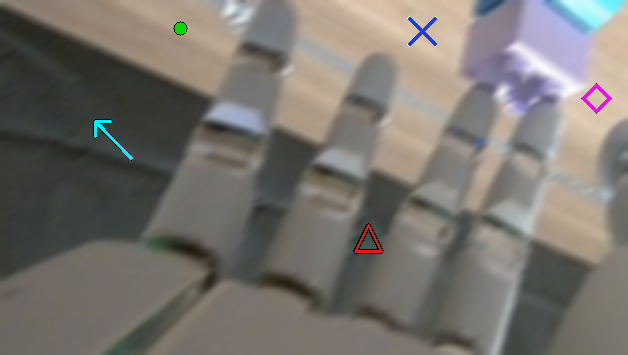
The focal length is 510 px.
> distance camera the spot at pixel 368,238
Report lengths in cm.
61.5 cm
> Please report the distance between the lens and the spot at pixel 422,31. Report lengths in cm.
25.5 cm
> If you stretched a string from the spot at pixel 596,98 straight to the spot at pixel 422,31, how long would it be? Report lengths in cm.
9.6 cm
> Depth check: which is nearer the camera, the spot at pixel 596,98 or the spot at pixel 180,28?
the spot at pixel 596,98
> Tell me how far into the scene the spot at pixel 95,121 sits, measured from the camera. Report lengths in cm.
56.4 cm
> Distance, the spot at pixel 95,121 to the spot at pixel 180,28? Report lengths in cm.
20.3 cm
